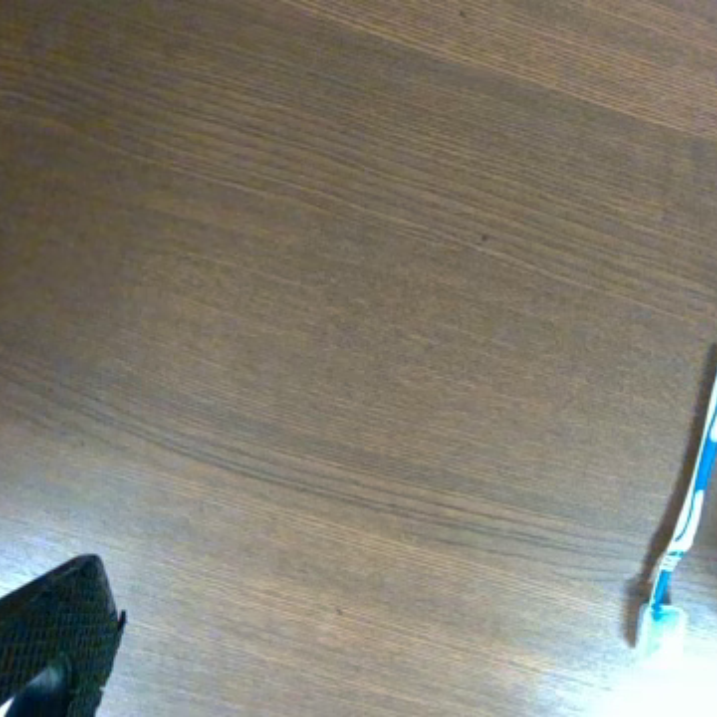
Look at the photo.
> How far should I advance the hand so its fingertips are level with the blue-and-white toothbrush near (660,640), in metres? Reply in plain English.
The along-axis distance from the fingertips to the blue-and-white toothbrush near (660,640) works out to 0.206 metres.
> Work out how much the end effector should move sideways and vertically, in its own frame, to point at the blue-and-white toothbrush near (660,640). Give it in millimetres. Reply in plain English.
The sideways and vertical offset from the gripper's axis to the blue-and-white toothbrush near (660,640) is 140 millimetres to the right and 253 millimetres down.
